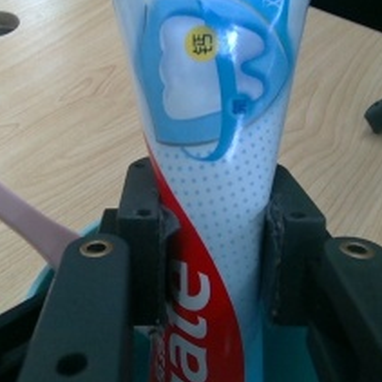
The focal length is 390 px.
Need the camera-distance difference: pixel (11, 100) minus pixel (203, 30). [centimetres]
Pixel (11, 100) is farther by 22.4 cm.

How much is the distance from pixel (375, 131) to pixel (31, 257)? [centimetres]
About 25.5 cm.

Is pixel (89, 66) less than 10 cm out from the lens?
no

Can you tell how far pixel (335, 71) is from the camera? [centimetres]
About 35.2 cm.

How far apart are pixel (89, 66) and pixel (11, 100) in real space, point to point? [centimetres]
Approximately 7.2 cm.

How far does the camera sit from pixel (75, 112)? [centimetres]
That's 29.1 cm.

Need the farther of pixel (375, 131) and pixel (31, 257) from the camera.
Probably pixel (375, 131).

